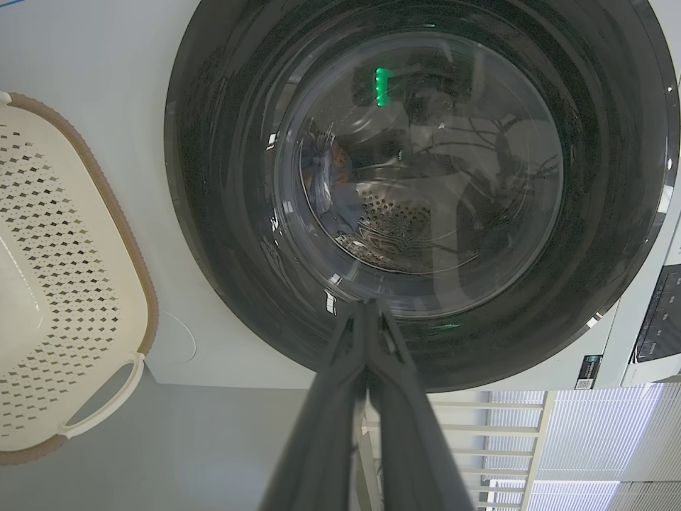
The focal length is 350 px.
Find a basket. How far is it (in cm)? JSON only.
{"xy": [40, 313], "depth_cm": 39.5}
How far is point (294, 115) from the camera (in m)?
0.33
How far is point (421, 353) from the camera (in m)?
0.40
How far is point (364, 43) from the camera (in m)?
0.30
